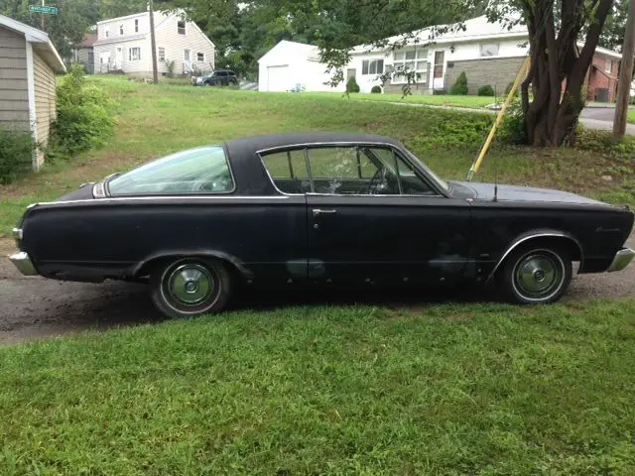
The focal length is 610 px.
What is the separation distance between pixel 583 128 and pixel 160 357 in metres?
12.1

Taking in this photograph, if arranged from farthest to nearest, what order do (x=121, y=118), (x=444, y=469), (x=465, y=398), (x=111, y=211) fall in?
(x=121, y=118) > (x=111, y=211) > (x=465, y=398) > (x=444, y=469)

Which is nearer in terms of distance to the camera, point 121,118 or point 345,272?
point 345,272

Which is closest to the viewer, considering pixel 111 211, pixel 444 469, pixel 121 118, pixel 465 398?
pixel 444 469

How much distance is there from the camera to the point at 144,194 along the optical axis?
14.8 ft

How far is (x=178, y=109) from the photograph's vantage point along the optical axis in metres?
19.8

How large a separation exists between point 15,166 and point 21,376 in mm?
8601

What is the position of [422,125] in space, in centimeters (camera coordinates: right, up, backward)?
(262, 282, -1518)

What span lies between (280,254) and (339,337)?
84 centimetres

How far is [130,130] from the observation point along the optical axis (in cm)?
1634

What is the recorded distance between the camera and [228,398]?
324 centimetres

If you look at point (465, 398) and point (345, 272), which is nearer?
point (465, 398)

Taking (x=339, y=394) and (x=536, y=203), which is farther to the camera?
(x=536, y=203)

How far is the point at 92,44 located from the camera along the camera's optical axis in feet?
196

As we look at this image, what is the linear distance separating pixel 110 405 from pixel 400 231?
2.45 metres

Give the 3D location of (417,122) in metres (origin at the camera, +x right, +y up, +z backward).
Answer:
(2.56, 2.97, -15.53)

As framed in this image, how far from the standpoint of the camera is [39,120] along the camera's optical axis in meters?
12.3

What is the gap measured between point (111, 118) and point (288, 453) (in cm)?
1593

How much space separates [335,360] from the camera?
12.3ft

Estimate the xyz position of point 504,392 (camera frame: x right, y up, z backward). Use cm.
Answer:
(105, -86, -338)

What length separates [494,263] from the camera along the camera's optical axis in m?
4.80

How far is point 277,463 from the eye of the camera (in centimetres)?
271

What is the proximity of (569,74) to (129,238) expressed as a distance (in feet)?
33.1
